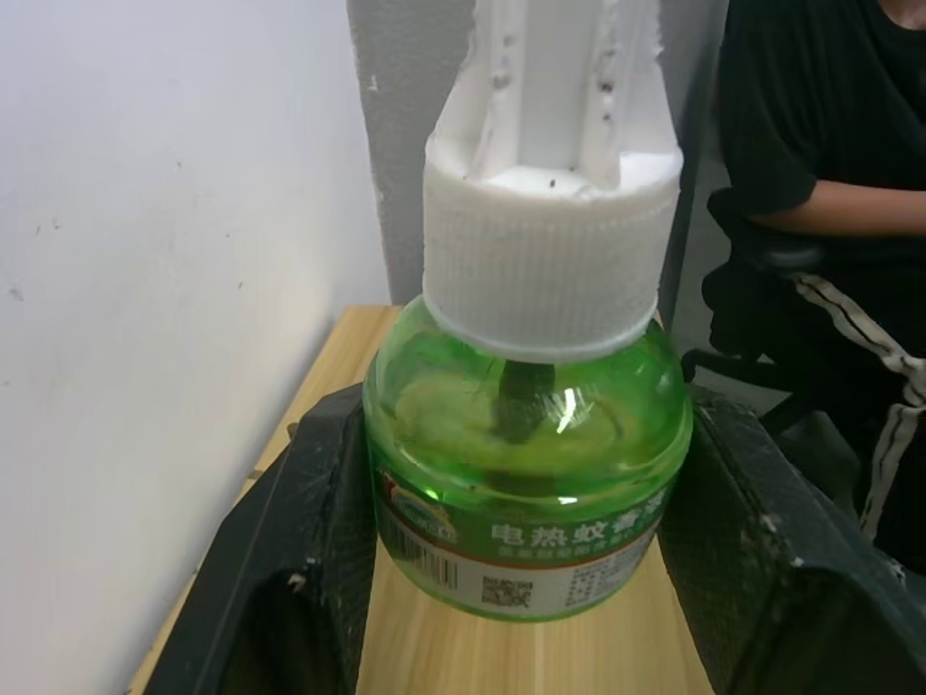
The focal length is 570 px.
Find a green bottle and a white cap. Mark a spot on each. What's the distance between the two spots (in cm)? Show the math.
Green bottle: pixel (528, 406), depth ≈ 6.3 cm
White cap: pixel (554, 165), depth ≈ 5.7 cm
Offset in the image plane ≈ 2.5 cm
Depth offset = 6.3 - 5.7 = 0.6 cm
Total distance = sqrt(offset in the image plane^2 + depth offset^2) = sqrt(2.5^2 + 0.6^2) = 2.6 cm
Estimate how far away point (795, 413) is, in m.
0.999
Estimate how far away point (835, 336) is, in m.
0.875
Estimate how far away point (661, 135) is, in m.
0.058
